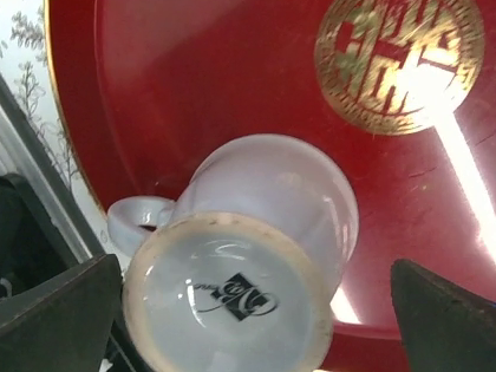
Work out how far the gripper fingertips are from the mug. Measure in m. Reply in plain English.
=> The separation between the fingertips and the mug measures 0.007 metres.
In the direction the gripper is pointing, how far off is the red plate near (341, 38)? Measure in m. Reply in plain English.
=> Moving straight along its axis, the tool tip reaches the level of the red plate near (341, 38) after 0.108 metres.
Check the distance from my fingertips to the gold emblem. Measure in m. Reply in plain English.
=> The straight-line distance between the gripper tips and the gold emblem is 0.120 metres.
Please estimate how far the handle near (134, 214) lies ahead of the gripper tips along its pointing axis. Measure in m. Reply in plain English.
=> Measured along the approach axis, the fingertips are short of the handle near (134, 214) by 0.048 metres.
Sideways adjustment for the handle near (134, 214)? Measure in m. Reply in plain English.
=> The arm's lateral step to align the jaws with the handle near (134, 214) is 0.053 metres left.
